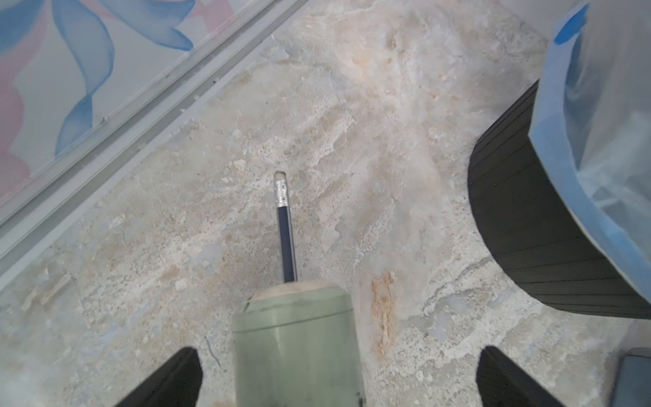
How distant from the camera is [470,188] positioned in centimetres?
25.8

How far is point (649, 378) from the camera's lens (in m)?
0.214

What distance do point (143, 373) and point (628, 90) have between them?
0.276 m

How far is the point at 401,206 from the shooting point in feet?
0.802

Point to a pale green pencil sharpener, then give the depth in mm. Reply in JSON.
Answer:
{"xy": [296, 359], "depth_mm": 114}

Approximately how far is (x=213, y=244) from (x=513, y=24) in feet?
1.407

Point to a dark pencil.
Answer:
(286, 232)

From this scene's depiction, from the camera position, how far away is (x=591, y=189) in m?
0.141

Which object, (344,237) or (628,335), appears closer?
(344,237)

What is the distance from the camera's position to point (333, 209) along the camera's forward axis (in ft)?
0.761

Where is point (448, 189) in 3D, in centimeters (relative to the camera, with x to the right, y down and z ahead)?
(11.2, -1.2, 25.9)

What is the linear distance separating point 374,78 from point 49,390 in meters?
0.310

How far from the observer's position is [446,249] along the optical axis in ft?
0.790

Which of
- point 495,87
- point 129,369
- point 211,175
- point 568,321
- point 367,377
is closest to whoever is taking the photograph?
point 129,369

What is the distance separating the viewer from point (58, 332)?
178 millimetres

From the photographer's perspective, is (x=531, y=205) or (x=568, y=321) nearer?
(x=531, y=205)

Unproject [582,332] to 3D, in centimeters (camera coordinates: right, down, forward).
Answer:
(22.1, 10.3, 24.2)

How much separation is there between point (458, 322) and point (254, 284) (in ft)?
0.513

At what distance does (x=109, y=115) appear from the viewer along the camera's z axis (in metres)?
0.264
